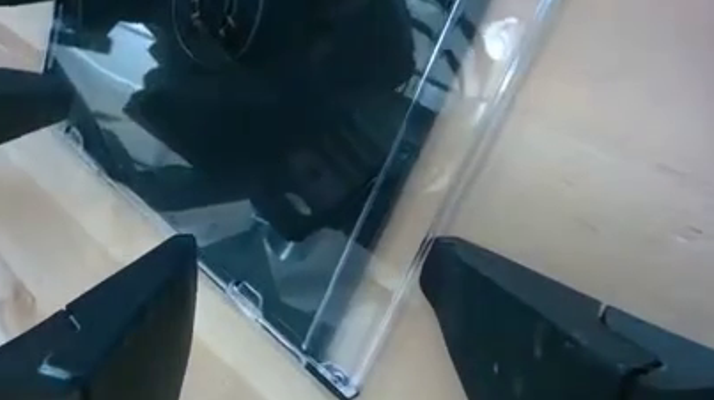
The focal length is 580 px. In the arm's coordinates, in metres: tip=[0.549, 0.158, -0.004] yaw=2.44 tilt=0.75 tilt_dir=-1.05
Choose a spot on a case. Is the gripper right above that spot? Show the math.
Case: pixel (287, 123)
Going straight down, the gripper lands at: (338, 266)
Offset right in the picture ≈ -0.014 m
Offset up in the picture ≈ 0.027 m
Picture right, in the arm's axes = (cos(yaw), sin(yaw)) = (cos(2.44), sin(2.44)) = (-0.764, 0.645)
Picture up, in the arm's axes = (-sin(yaw), cos(yaw)) = (-0.645, -0.764)
Move = offset right × picture right + offset up × picture up = -0.014 × (-0.764, 0.645) + 0.027 × (-0.645, -0.764) = (-0.007, -0.030) m
New position = tip + move = (0.549, 0.158) + (-0.007, -0.030) = (0.542, 0.128) m
Length of the move = √((-0.007)² + (-0.030)²) = 0.031 m
Lined up (within 0.02 m)? 0.031 ≥ 0.02, so no
